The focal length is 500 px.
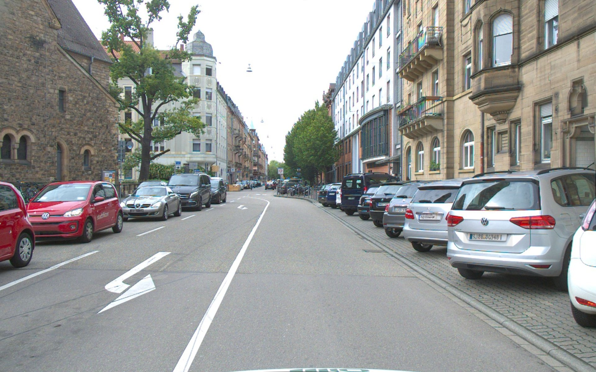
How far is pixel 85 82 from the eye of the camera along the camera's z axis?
116 feet

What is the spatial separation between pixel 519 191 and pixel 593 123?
29.7ft

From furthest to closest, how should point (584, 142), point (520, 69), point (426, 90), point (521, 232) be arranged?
point (426, 90) → point (520, 69) → point (584, 142) → point (521, 232)

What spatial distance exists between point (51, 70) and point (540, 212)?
32193 mm

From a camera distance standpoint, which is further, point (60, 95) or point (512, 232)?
point (60, 95)

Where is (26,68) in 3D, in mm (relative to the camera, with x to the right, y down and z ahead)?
(-16529, -6551, 29939)

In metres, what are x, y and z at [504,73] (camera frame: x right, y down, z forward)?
(7.93, -4.12, 19.66)

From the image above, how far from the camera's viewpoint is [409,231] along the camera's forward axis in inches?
423

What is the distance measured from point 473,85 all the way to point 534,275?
587 inches

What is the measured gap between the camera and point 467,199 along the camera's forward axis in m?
7.68

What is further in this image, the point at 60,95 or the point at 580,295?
the point at 60,95

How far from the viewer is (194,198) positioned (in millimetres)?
24941

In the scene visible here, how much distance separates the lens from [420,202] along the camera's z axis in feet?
35.0

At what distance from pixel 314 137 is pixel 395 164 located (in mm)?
26006

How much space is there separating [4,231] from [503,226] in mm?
7540

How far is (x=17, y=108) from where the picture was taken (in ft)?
96.7

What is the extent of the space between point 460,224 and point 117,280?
5329 mm

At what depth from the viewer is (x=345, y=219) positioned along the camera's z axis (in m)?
20.9

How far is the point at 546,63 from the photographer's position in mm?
17334

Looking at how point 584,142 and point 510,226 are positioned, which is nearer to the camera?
point 510,226

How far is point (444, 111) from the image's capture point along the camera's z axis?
27206 mm

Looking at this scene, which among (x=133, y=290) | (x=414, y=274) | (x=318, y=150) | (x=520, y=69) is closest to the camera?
(x=133, y=290)

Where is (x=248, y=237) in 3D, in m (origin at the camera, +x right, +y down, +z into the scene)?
(-1.49, 1.45, 13.87)
